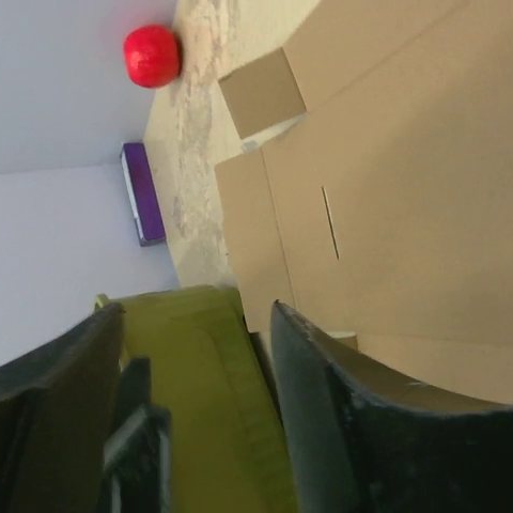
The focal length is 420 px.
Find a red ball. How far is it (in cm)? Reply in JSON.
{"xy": [151, 47], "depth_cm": 52.0}
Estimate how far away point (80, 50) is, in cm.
56.1
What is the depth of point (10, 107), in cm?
61.9
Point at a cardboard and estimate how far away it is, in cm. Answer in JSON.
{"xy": [395, 216], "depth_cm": 27.9}
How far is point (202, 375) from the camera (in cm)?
44.6
